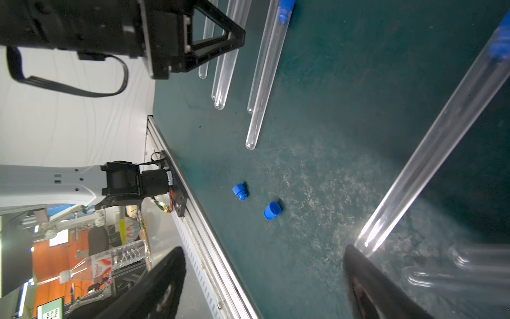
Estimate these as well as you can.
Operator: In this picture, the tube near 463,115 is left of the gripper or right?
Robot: Right!
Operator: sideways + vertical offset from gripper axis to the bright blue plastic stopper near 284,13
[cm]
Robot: It's 2.4 centimeters to the right and 12.9 centimeters up in the gripper's frame.
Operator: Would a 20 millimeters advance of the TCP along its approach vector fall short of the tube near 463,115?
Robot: yes
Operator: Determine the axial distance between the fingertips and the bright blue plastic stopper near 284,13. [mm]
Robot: About 177 millimeters.
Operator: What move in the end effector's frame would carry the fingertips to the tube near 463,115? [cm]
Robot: The hand-frame displacement from the fingertips to the tube near 463,115 is 12.2 centimeters to the right, 5.9 centimeters up and 4.5 centimeters forward.
